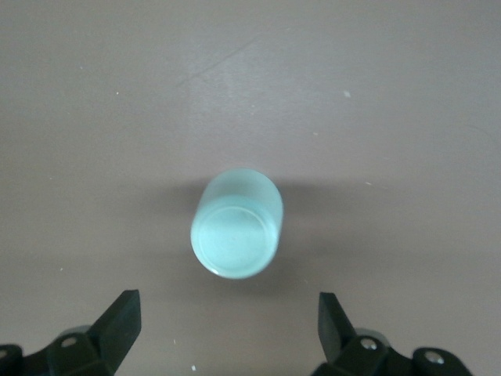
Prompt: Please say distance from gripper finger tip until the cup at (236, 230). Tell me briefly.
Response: 0.045 meters, roughly.

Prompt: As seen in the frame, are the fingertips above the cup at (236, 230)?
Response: No.

